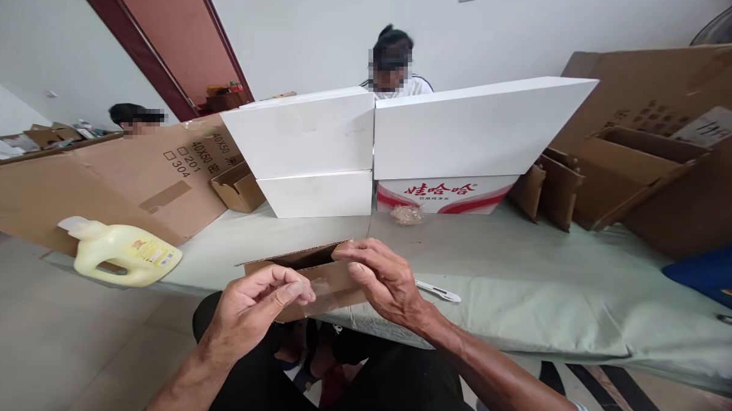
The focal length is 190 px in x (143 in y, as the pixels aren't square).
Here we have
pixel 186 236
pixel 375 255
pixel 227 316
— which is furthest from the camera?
pixel 186 236

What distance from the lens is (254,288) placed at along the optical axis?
0.584ft

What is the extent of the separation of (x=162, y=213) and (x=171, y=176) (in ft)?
0.492

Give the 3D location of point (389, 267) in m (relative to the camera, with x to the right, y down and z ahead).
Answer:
(0.025, 0.092, 0.222)

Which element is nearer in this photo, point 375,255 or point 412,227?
point 375,255

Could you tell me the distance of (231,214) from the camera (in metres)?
0.692

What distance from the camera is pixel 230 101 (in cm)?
437.1

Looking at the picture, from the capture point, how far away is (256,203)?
28.90 inches

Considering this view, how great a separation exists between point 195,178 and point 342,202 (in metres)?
0.522

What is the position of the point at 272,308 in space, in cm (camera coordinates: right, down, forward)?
(-8.8, 13.1, 16.3)

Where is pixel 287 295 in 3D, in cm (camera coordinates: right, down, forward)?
(-7.8, 12.1, 17.7)

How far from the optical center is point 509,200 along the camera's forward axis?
70.9 centimetres

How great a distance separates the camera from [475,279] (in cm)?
49.9

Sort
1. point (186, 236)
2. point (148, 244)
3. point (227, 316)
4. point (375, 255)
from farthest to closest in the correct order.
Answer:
point (186, 236) → point (148, 244) → point (375, 255) → point (227, 316)

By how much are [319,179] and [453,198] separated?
1.303 ft

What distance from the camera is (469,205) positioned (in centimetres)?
66.1

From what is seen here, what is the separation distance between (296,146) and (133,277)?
0.645 m

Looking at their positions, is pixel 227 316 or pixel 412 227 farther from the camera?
pixel 412 227

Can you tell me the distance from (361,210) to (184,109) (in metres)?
2.281

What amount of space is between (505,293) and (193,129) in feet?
3.274

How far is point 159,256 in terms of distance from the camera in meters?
0.427

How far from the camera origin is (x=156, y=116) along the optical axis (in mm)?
910

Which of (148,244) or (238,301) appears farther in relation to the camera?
(148,244)
